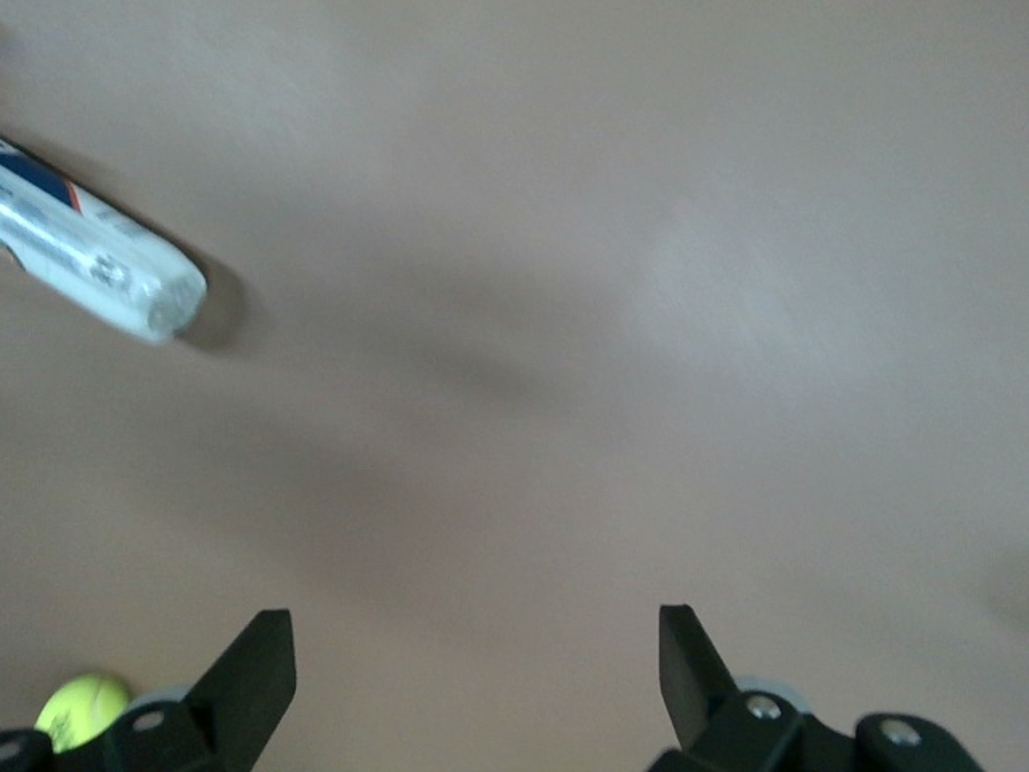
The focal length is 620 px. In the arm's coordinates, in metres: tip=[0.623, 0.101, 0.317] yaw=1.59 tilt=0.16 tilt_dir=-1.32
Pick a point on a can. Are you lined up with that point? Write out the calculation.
Can: pixel (97, 259)
Going straight down, the gripper lands at: (566, 402)
Offset right in the image ≈ -0.335 m
Offset up in the image ≈ 0.110 m
Image right, in the arm's axes = (cos(yaw), sin(yaw)) = (cos(1.59), sin(1.59)) = (-0.019, 1.000)
Image up, in the arm's axes = (-sin(yaw), cos(yaw)) = (-1.000, -0.019)
Move = offset right × image right + offset up × image up = -0.335 × (-0.019, 1.000) + 0.110 × (-1.000, -0.019) = (-0.104, -0.337) m
Goal = tip + move = (0.623, 0.101) + (-0.104, -0.337) = (0.519, -0.236) m
Distance to move = √((-0.104)² + (-0.337)²) = 0.353 m
Lined up (within 0.02 m)? 0.353 ≥ 0.02, so no
